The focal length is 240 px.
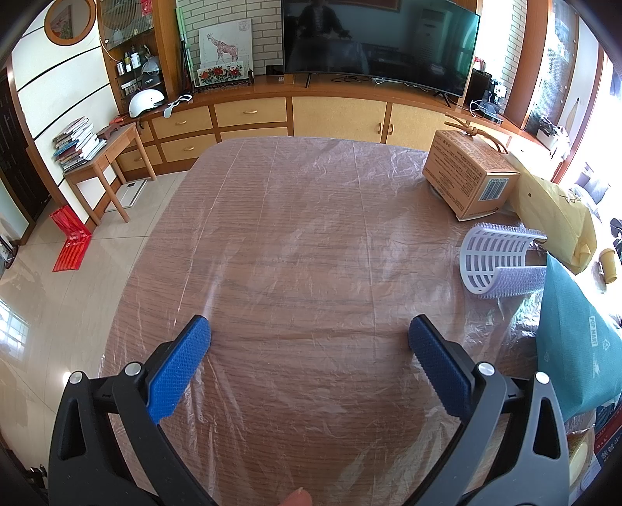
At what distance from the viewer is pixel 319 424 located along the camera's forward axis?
0.083 metres

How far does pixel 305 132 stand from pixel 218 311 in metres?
1.364

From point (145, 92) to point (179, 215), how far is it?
1.638m

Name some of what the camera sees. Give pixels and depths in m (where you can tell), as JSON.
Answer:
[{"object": "teal bag", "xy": [575, 346]}, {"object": "cardboard box", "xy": [469, 173], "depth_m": 0.129}]

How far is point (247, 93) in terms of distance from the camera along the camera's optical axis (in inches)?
41.88

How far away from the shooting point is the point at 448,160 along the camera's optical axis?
143 mm

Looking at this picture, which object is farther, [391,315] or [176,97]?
[176,97]

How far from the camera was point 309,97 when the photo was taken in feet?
3.549

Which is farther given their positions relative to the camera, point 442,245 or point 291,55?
point 291,55

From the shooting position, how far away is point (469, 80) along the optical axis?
97.4 cm

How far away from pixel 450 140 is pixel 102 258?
62.53 inches

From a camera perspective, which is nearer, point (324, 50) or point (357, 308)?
point (357, 308)

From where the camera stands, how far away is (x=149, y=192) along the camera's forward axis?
1.325m

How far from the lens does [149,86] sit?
1.061 m

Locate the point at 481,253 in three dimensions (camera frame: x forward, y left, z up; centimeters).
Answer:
(11.6, -10.4, 0.0)

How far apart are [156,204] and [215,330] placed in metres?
1.491

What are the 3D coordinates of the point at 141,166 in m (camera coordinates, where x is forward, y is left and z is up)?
(1.336, 1.202, 0.629)

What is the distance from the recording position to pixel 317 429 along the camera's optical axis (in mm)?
81
